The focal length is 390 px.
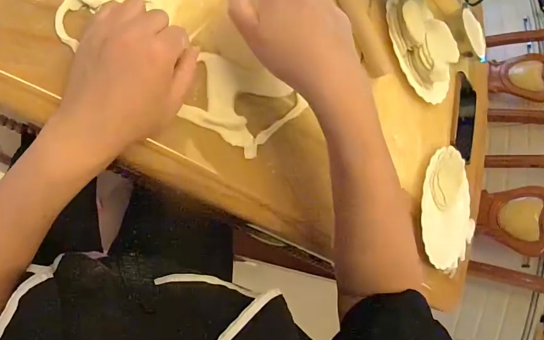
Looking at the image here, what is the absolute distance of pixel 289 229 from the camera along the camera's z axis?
386mm

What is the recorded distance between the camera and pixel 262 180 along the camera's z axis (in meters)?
0.361

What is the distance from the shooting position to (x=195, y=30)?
32.6 cm

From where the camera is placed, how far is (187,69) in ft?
0.904

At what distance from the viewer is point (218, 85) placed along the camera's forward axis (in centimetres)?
33.2

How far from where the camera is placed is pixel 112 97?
231 mm

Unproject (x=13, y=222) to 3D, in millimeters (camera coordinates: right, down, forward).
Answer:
(-173, 34, 215)

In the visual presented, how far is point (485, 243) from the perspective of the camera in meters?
1.497

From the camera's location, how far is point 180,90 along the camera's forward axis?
268 millimetres

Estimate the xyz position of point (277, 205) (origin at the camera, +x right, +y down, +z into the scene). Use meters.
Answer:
(0.006, 0.035, 0.374)

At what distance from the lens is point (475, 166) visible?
2.190 feet
